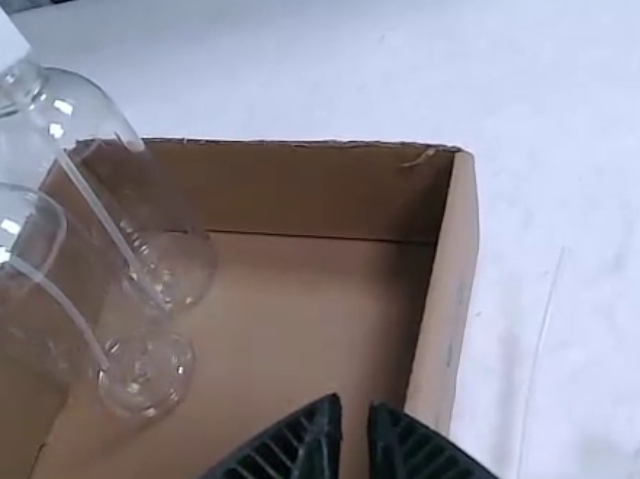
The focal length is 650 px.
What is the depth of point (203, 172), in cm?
28.9
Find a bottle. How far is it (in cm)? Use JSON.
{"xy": [51, 127], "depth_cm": 21.5}
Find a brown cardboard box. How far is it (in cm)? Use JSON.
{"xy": [347, 240], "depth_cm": 31.7}
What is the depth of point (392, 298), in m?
0.30
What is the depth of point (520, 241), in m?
0.31
